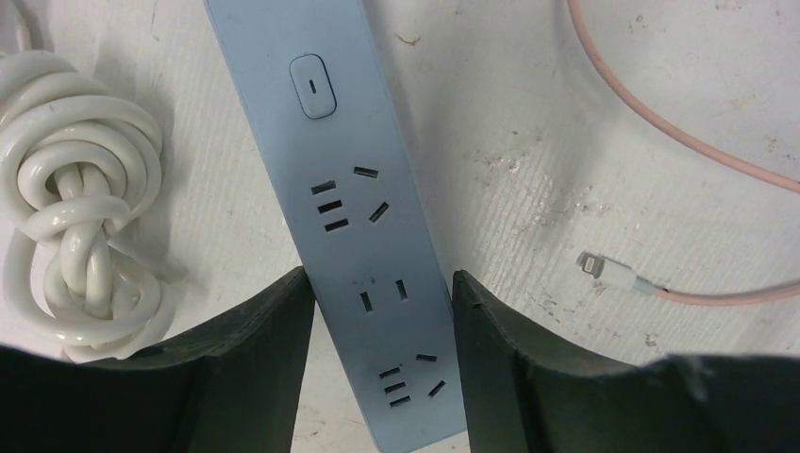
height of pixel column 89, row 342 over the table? roughly 4.6 cm
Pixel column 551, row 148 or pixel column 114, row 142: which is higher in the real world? pixel column 114, row 142
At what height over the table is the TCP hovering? roughly 2.0 cm
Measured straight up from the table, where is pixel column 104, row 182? roughly 2.8 cm
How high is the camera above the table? roughly 15.8 cm
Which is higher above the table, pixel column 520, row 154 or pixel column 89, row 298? pixel column 89, row 298
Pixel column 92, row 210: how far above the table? roughly 4.2 cm
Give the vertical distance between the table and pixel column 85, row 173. roughly 3.0 cm
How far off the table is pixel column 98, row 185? roughly 3.1 cm
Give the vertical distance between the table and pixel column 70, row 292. roughly 3.6 cm
